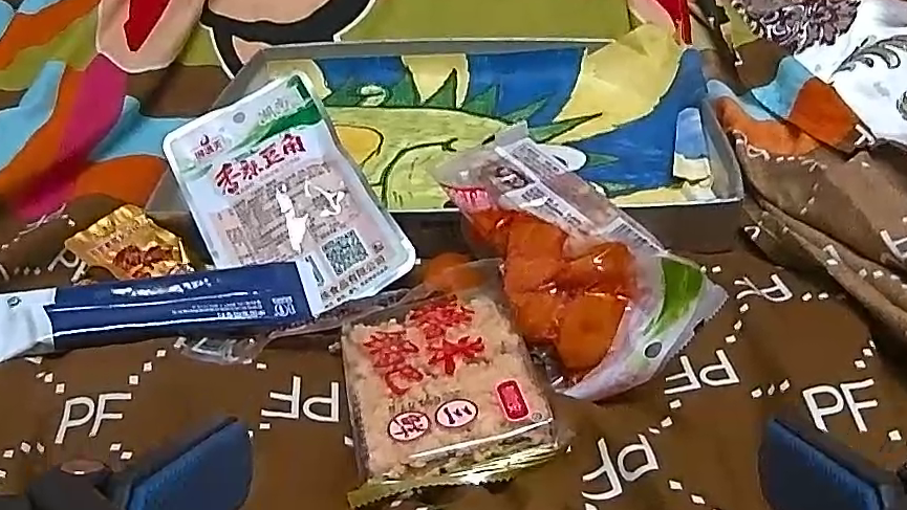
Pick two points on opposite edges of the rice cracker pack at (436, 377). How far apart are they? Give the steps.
Physical span ≈ 7.4 cm
Edges: (347, 395), (529, 359)
Span in pixels = sqrt((529 - 347)^2 + (395 - 359)^2) = 186 px
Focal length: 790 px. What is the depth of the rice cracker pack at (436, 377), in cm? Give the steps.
Distance from the camera = focal length * physical span / span in pixels = 790 * 7.4 / 186 = 31.4 cm
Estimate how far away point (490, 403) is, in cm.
29.3
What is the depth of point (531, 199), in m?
0.38
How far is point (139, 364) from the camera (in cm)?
32.3
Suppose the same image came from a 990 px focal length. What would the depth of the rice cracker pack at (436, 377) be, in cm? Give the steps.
Distance from the camera = focal length * physical span / span in pixels = 990 * 7.4 / 186 = 39.4 cm
